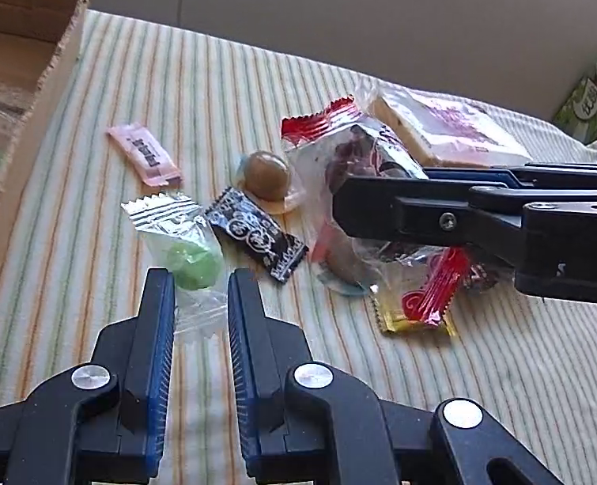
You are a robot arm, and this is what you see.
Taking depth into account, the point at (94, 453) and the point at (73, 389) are 13 millimetres apart.
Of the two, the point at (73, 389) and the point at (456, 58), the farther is the point at (456, 58).
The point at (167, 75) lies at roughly 290 millimetres from the camera.
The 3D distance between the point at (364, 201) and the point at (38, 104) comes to 121 millimetres.
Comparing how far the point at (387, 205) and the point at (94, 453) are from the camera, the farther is the point at (387, 205).
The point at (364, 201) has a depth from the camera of 144 millimetres.
